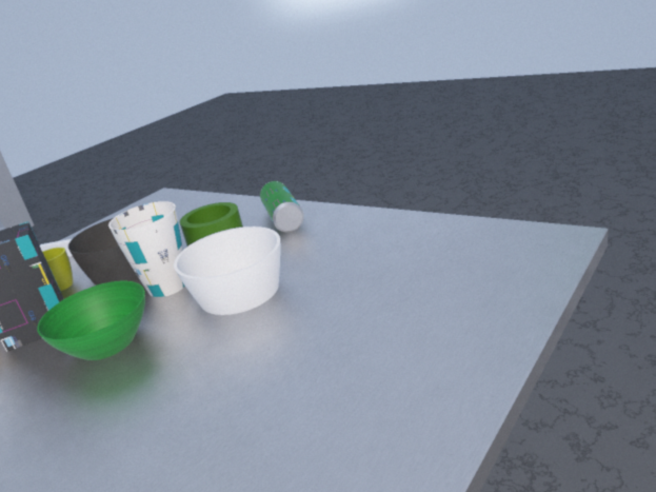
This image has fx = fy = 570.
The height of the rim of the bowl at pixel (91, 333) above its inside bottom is 51 millimeters.
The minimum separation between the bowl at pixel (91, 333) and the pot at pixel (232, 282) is 47 millimeters.
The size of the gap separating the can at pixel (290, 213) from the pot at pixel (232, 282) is 105 millimeters.
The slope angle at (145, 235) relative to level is 84 degrees.
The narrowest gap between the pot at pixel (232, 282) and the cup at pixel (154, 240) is 15 millimeters.
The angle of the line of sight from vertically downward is 64 degrees.
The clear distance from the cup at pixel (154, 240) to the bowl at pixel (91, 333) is 34 millimeters.
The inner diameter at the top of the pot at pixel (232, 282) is 140 millimeters.
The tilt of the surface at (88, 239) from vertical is 8 degrees.
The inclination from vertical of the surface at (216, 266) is 16 degrees.
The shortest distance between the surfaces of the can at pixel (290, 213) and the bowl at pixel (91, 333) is 260 millimeters.
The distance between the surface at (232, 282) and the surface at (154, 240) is 146 millimeters.
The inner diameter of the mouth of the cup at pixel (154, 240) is 91 millimeters.
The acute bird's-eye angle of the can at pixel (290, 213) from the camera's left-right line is 74 degrees.
